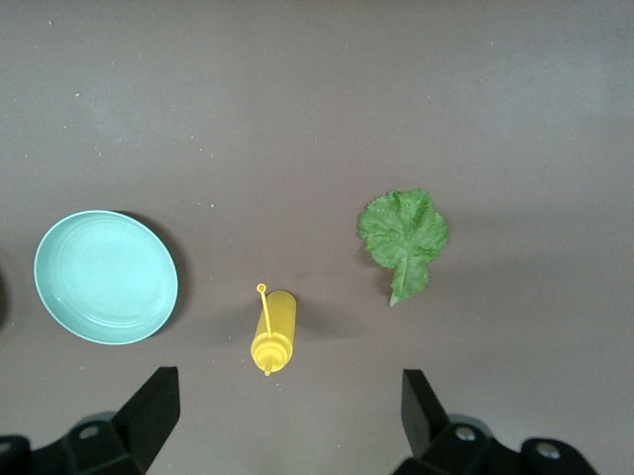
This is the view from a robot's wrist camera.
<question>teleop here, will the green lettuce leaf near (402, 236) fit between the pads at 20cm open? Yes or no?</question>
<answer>yes</answer>
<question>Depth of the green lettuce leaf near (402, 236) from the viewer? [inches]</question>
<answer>21.2in</answer>
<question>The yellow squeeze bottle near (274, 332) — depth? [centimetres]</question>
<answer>43.6cm</answer>
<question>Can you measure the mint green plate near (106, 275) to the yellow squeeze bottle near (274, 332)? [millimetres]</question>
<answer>289mm</answer>
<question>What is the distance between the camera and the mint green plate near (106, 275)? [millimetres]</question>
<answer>553mm</answer>
